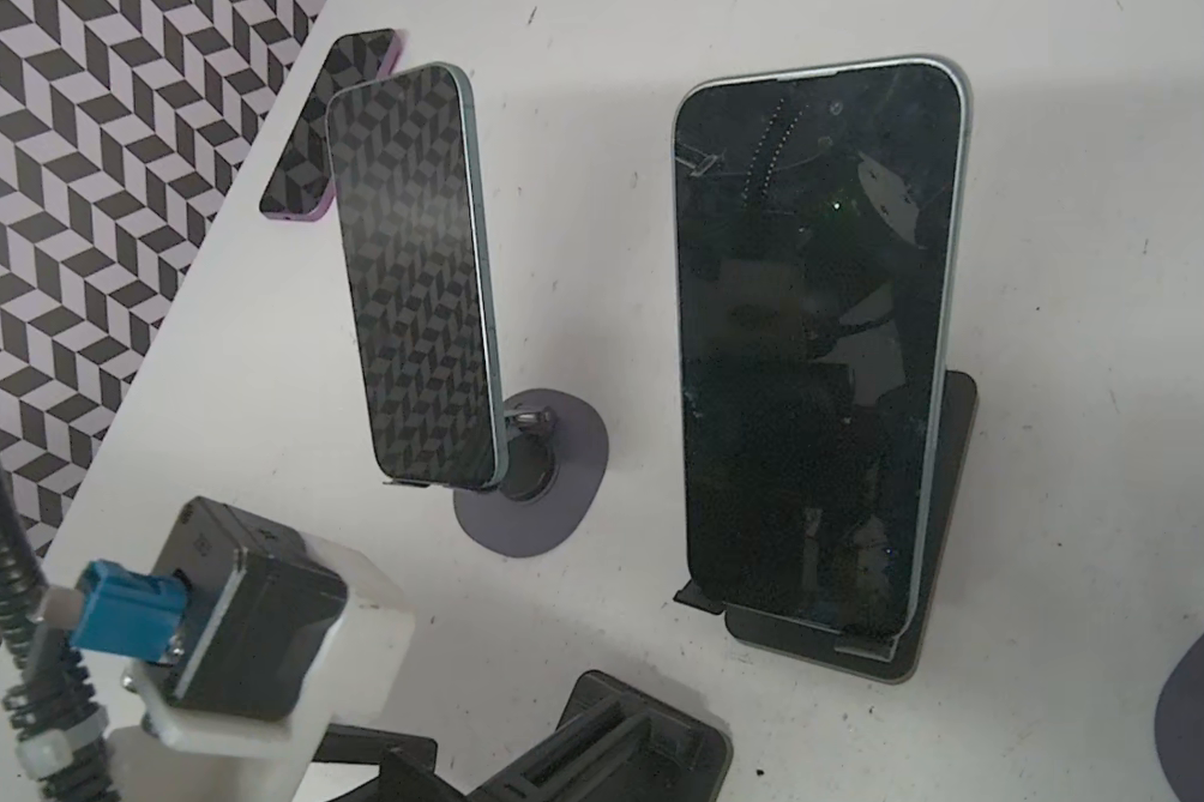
**Estimate how far from the lens the phone at x=813, y=157 is. I need it in inches. A rough figure will do. Reply in plain English.**
That's 8 in.

**what length is the phone at x=813, y=157
I need it in inches. A rough figure will do. Reply in plain English.**
That's around 6 in.

